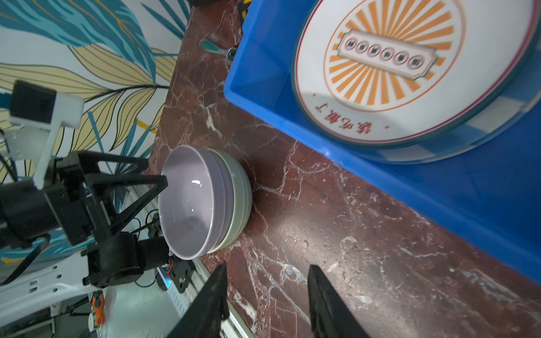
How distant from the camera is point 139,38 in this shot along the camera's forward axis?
0.509 meters

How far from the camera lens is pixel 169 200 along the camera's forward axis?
0.325 meters

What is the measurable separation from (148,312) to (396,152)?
25.58 inches

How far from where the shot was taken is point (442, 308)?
185mm

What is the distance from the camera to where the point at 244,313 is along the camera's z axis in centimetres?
32.6

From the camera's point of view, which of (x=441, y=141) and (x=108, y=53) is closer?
(x=441, y=141)

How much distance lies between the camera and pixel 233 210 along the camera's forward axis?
269 millimetres

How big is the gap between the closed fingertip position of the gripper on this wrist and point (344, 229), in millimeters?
182

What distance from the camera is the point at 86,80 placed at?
1.543ft

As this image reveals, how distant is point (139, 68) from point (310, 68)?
525 millimetres

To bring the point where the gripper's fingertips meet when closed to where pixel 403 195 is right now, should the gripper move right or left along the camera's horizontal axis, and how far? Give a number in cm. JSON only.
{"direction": "right", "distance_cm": 9.6}

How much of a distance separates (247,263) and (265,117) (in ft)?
0.799

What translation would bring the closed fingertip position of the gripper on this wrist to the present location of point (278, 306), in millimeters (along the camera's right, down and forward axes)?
(20, 150, 195)

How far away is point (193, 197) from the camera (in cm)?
33.8

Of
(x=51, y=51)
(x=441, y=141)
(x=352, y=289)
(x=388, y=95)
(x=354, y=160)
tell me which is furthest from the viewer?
(x=51, y=51)

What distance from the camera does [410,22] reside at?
0.193 m

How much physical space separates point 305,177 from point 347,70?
13.9 centimetres

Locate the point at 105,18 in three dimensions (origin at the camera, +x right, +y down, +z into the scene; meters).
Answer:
(-0.377, -0.326, 0.449)

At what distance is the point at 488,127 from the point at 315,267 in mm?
193

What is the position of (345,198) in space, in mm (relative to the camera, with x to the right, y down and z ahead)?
(103, 40, 245)

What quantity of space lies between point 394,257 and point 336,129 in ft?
0.480

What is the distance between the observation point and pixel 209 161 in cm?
25.5

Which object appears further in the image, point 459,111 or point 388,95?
point 388,95

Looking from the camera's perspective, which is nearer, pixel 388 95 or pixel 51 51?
pixel 388 95

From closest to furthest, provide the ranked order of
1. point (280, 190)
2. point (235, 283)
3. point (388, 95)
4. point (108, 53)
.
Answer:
point (388, 95)
point (280, 190)
point (235, 283)
point (108, 53)

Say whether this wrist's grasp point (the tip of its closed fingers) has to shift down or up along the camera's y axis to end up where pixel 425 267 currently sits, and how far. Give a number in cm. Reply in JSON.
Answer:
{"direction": "down", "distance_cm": 4.7}

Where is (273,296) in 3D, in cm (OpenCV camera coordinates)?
(1.2, 19.0, 29.5)
